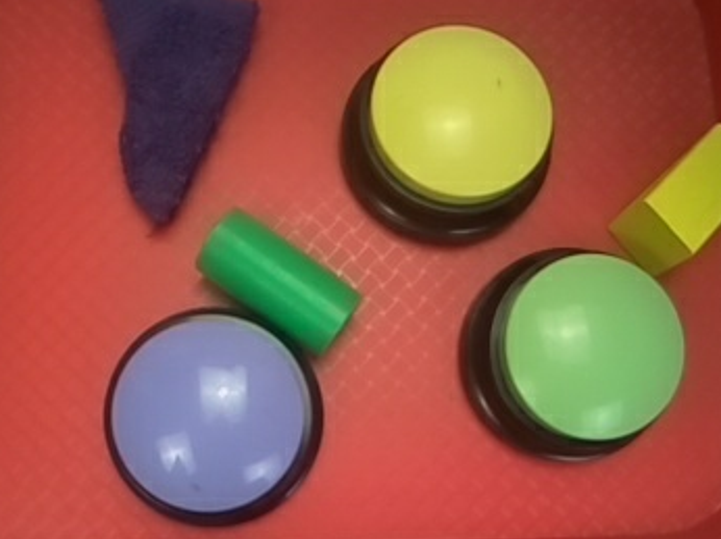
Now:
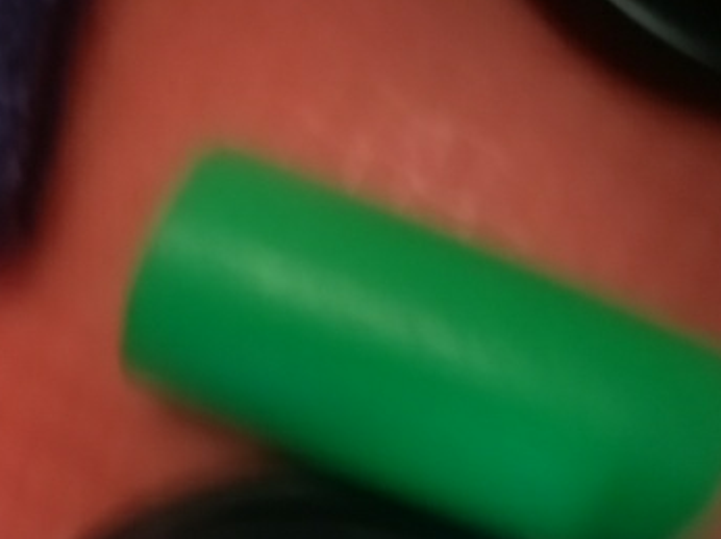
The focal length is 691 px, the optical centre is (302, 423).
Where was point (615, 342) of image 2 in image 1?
[331, 279]
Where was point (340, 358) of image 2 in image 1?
[256, 267]
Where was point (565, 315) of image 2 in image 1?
[319, 269]
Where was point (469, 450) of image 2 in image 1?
[286, 298]
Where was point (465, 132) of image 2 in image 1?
[317, 219]
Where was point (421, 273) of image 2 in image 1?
[282, 250]
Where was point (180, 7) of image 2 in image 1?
[232, 160]
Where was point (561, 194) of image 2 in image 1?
[344, 245]
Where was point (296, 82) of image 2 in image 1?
[265, 193]
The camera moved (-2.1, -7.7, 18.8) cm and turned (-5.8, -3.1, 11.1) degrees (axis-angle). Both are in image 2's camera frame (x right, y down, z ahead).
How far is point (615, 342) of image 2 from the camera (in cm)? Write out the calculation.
Match in image 1: (331, 279)
Lens distortion: small
Corrected for the turn = (331, 279) rotated by (5.8, 3.1, -11.1) degrees = (334, 197)
Parallax in x = 334 - 615 = -281 px
Pixels from centre = 334 - 302 = 32 px
Depth = (focal length * move right - pixels from centre * move ahead) / parallax = (691 * (-2.1) - 32 * 18.8) / (-281) = (-1451.1 - 601.6) / (-281) = -2052.7 / (-281) = 7.3 cm
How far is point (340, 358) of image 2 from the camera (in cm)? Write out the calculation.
Match in image 1: (256, 267)
Lens distortion: small
Corrected for the turn = (256, 267) rotated by (5.8, 3.1, -11.1) degrees = (256, 201)
Parallax in y = 201 - 358 = -157 px
Pixels from centre = 201 - 423 = -222 px
Depth = (focal length * move down - pixels from centre * move ahead) / parallax = (691 * (-7.7) - (-222) * 18.8) / (-157) = (-5320.7 - (-4173.6)) / (-157) = -1147.1 / (-157) = 7.3 cm
